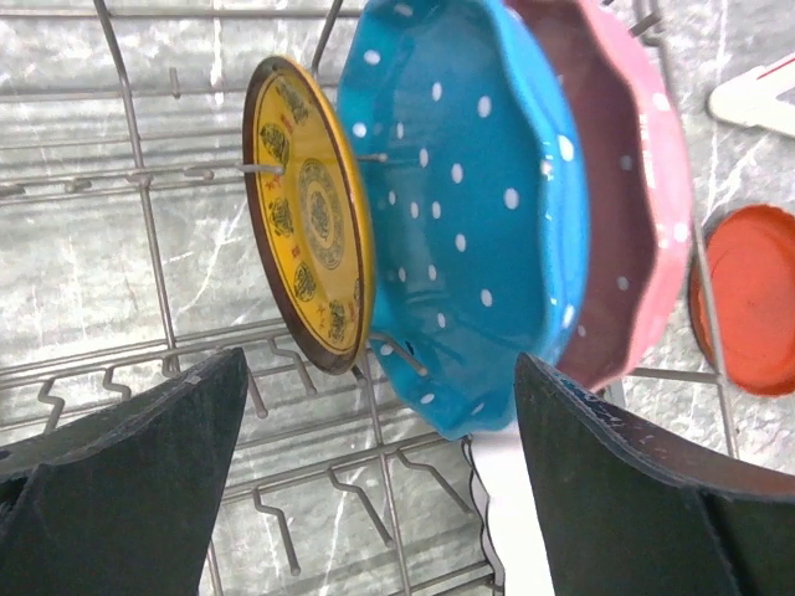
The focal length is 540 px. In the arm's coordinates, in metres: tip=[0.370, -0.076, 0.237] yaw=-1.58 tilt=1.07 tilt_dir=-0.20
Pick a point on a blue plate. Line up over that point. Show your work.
Blue plate: at (473, 186)
Where the gripper would land: (282, 374)
Gap right in the image ≈ 0.050 m
Gap up in the image ≈ 0.072 m
Image right, in the arm's axes = (cos(yaw), sin(yaw)) = (cos(-1.58), sin(-1.58)) = (-0.009, -1.000)
Image up, in the arm's axes = (-sin(yaw), cos(yaw)) = (1.000, -0.009)
Move = gap right × image right + gap up × image up = 0.050 × (-0.009, -1.000) + 0.072 × (1.000, -0.009) = (0.072, -0.051) m
Target = tip + move = (0.370, -0.076) + (0.072, -0.051) = (0.442, -0.127) m
Length of the move = √(0.072² + (-0.051)²) = 0.088 m
Lined up already (within 0.02 m)? 0.088 ≥ 0.02, so no
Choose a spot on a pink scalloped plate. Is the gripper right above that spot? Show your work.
Pink scalloped plate: at (634, 186)
Where the gripper would land: (282, 374)
Gap right in the image ≈ 0.085 m
Gap up in the image ≈ 0.061 m
Image right, in the arm's axes = (cos(yaw), sin(yaw)) = (cos(-1.58), sin(-1.58)) = (-0.009, -1.000)
Image up, in the arm's axes = (-sin(yaw), cos(yaw)) = (1.000, -0.009)
Move = gap right × image right + gap up × image up = 0.085 × (-0.009, -1.000) + 0.061 × (1.000, -0.009) = (0.060, -0.086) m
Target = tip + move = (0.370, -0.076) + (0.060, -0.086) = (0.430, -0.162) m
Length of the move = √(0.060² + (-0.086)²) = 0.105 m
Lined up (within 0.02 m)? 0.105 ≥ 0.02, so no
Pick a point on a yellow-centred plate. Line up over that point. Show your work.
Yellow-centred plate: at (312, 217)
Where the gripper would land: (282, 374)
Gap right in the image ≈ 0.000 m
Gap up in the image ≈ 0.079 m
Image right, in the arm's axes = (cos(yaw), sin(yaw)) = (cos(-1.58), sin(-1.58)) = (-0.009, -1.000)
Image up, in the arm's axes = (-sin(yaw), cos(yaw)) = (1.000, -0.009)
Move = gap right × image right + gap up × image up = 0.000 × (-0.009, -1.000) + 0.079 × (1.000, -0.009) = (0.079, -0.001) m
Target = tip + move = (0.370, -0.076) + (0.079, -0.001) = (0.449, -0.077) m
Length of the move = √(0.079² + (-0.001)²) = 0.079 m
Lined up already (within 0.02 m)? 0.079 ≥ 0.02, so no
